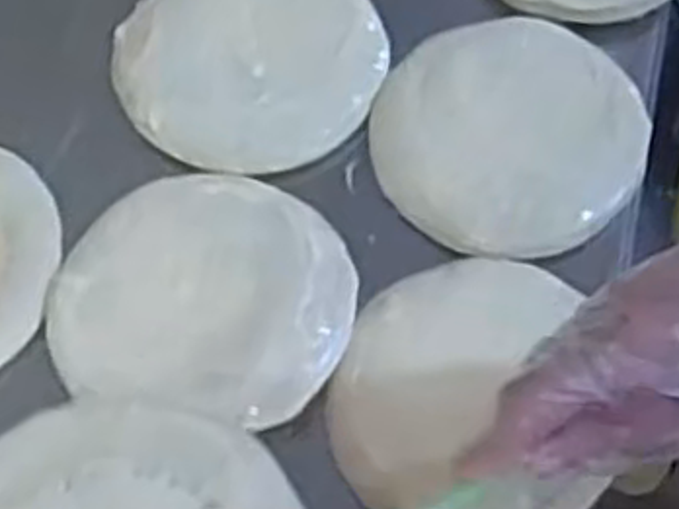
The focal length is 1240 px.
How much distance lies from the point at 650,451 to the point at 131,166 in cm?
36.8

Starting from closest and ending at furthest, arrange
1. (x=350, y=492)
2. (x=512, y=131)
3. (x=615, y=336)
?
(x=615, y=336)
(x=350, y=492)
(x=512, y=131)

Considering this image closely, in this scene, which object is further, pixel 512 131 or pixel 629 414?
pixel 512 131

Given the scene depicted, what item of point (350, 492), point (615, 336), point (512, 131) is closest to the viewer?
point (615, 336)

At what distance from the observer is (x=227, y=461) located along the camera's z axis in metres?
0.488

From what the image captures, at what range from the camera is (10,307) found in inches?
26.05

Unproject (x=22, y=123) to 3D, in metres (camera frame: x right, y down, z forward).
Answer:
(-0.173, -0.072, 0.709)

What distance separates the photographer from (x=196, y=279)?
25.42 inches

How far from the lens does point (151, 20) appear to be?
71.8 cm

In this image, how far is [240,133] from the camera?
685 millimetres

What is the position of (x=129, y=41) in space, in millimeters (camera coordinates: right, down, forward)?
(-117, -120, 717)

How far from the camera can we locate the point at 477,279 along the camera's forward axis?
2.080 ft

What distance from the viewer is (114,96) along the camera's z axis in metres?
0.713

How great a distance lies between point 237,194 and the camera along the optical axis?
2.195ft

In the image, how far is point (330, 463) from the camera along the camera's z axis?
607 millimetres

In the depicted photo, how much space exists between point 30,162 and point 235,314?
15.1 cm

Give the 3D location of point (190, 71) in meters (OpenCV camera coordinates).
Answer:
(-0.080, -0.099, 0.685)

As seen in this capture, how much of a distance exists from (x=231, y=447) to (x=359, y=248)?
0.664ft

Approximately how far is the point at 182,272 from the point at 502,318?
0.166 m

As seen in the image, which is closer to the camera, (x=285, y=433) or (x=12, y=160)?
(x=285, y=433)

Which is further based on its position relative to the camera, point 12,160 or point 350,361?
point 12,160

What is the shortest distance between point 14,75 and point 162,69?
0.095m
